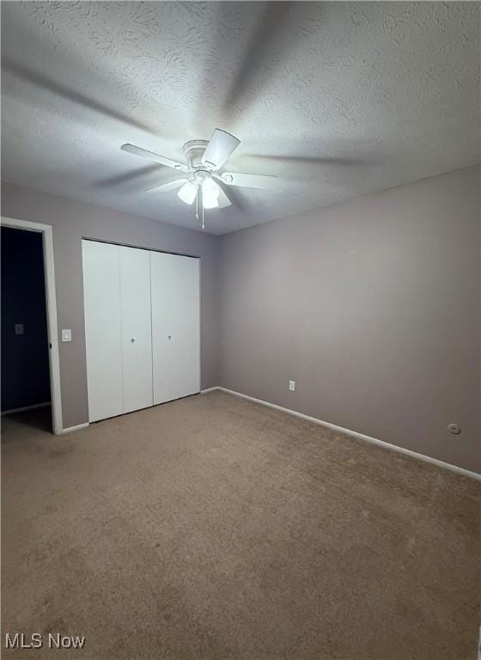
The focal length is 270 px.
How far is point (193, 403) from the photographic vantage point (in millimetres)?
3693

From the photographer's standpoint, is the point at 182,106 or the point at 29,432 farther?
the point at 29,432

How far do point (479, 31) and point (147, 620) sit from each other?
2.74 meters

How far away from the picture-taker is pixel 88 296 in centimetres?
292

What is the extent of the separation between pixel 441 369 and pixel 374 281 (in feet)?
3.12

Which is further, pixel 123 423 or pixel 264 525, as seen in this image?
pixel 123 423

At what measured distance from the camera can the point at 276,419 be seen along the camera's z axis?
3.21 m

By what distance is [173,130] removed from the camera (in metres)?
1.66

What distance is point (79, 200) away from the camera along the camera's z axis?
2764 millimetres

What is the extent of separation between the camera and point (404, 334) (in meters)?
2.45

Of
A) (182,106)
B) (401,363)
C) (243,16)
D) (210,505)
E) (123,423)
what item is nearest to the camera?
(243,16)

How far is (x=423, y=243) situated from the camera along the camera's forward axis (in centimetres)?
232

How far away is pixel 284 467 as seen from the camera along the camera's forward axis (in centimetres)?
228

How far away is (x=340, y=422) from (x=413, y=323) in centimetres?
126

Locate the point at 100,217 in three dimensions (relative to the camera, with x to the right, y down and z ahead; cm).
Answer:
(-151, -121, 293)

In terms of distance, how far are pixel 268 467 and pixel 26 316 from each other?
3.56 m

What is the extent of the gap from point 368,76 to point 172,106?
0.98 metres

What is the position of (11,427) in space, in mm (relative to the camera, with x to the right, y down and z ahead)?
(-2496, 1063, 2959)

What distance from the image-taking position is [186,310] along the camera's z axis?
3830 mm

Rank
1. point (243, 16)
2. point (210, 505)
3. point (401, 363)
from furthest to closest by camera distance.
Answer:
1. point (401, 363)
2. point (210, 505)
3. point (243, 16)

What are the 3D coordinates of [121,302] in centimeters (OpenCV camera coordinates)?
(-139, -33, 317)

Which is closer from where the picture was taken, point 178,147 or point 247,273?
point 178,147

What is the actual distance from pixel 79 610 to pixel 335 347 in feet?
8.75
